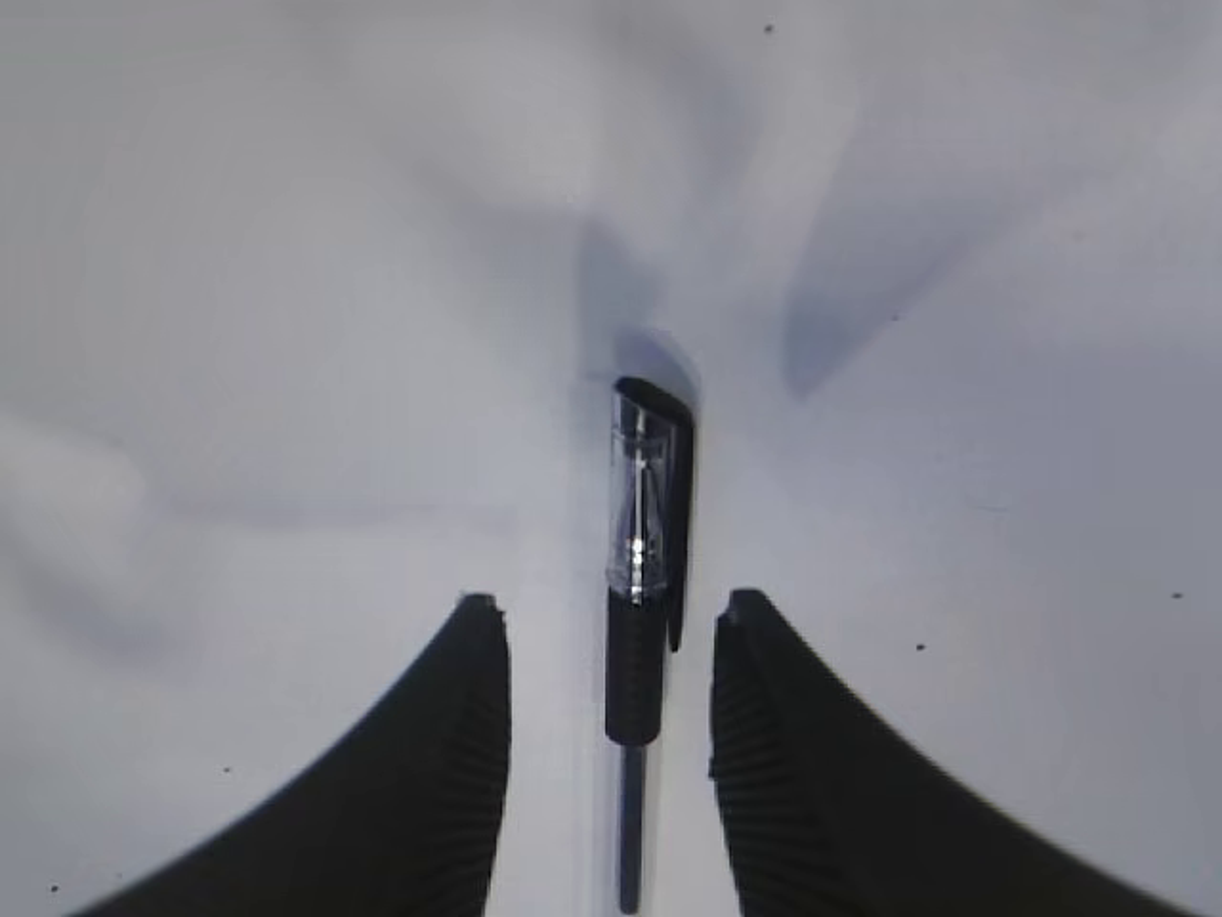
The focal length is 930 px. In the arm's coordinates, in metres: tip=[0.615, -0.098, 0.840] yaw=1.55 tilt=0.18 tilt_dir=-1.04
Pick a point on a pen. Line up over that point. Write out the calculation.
Pen: at (644, 554)
Spot straight below the gripper: (632, 482)
Offset right in the picture ≈ 0.002 m
Offset up in the picture ≈ -0.013 m
Picture right, in the arm's axes = (cos(yaw), sin(yaw)) = (cos(1.55), sin(1.55)) = (0.021, 1.000)
Picture up, in the arm's axes = (-sin(yaw), cos(yaw)) = (-1.000, 0.021)
Move = offset right · picture right + offset up · picture up = 0.002 · (0.021, 1.000) + (-0.013) · (-1.000, 0.021) = (0.013, 0.002) m
Target = tip + move = (0.615, -0.098) + (0.013, 0.002) = (0.628, -0.096) m
Length of the move = √(0.013² + 0.002²) = 0.013 m
Already lined up (within 0.02 m)? 0.013 < 0.02, so yes
